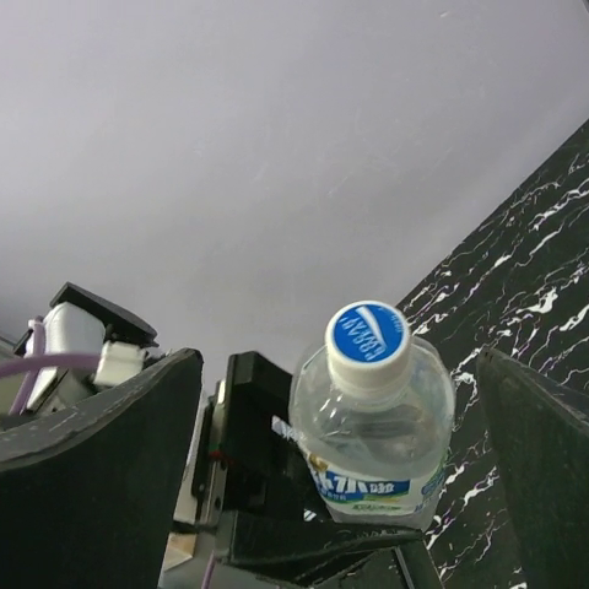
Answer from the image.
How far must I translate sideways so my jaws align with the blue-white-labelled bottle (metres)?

right: 0.011 meters

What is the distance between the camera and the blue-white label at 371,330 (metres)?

0.166 meters

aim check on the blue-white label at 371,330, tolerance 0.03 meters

yes

